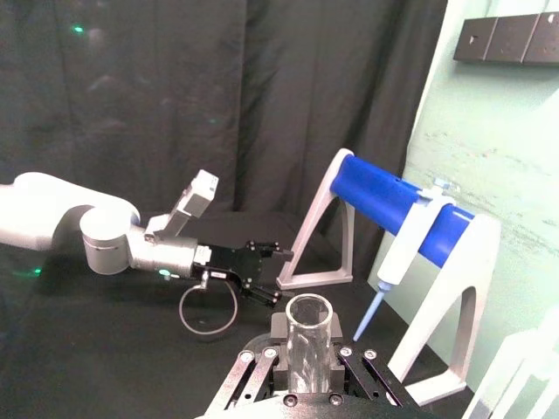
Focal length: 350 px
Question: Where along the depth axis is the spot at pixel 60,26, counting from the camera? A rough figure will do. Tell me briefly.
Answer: Somewhere near 70 cm.

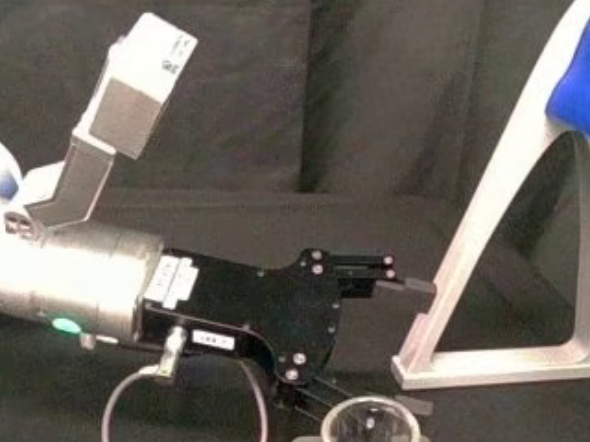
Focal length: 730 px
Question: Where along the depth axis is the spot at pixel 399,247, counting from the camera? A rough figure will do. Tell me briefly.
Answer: Somewhere near 75 cm.

